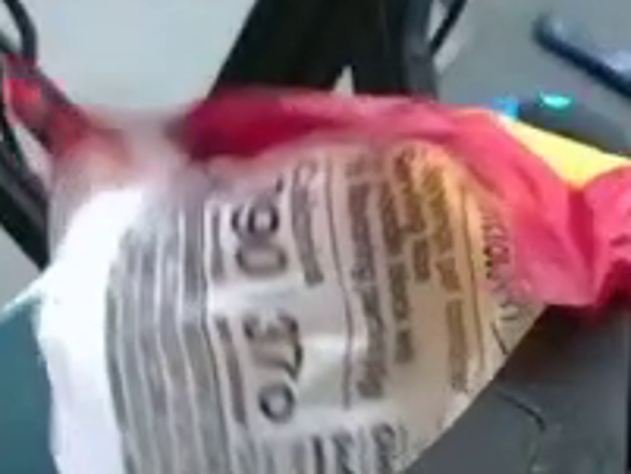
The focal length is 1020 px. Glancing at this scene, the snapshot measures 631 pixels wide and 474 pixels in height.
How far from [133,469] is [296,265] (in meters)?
0.030

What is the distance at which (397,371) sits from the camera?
0.114 m

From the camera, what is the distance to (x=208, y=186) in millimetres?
130

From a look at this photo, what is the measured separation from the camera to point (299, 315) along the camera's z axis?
120 mm

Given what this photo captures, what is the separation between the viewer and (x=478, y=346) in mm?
108

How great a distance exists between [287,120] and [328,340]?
2.7cm

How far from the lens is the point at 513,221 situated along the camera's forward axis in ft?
0.333

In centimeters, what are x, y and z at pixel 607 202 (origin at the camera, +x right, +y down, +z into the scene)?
(2.9, -0.3, 9.8)

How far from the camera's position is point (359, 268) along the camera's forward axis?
11.6cm

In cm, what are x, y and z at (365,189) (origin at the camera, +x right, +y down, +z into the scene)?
(0.6, -0.5, 11.6)

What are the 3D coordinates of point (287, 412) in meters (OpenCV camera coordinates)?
(-0.002, 0.019, 0.120)

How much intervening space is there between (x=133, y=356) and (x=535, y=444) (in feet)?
0.237

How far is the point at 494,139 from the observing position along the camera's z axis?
0.108 metres

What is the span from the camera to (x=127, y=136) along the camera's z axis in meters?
0.141

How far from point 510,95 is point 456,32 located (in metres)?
0.078

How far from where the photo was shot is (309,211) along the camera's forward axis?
0.393 feet
